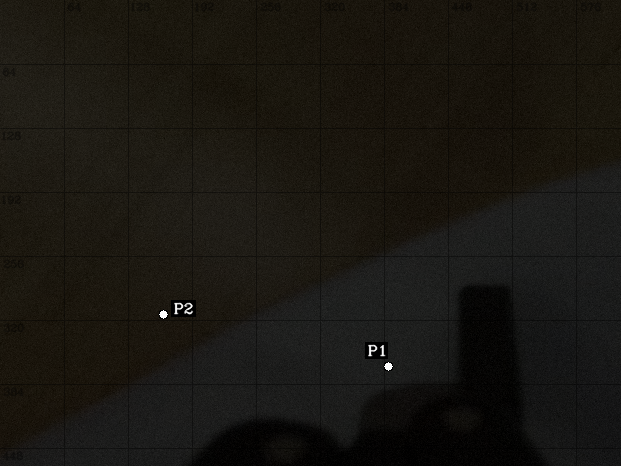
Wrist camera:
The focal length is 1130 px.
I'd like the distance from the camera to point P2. 185 mm.
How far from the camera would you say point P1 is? 168 mm.
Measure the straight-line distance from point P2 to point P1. 39 mm.
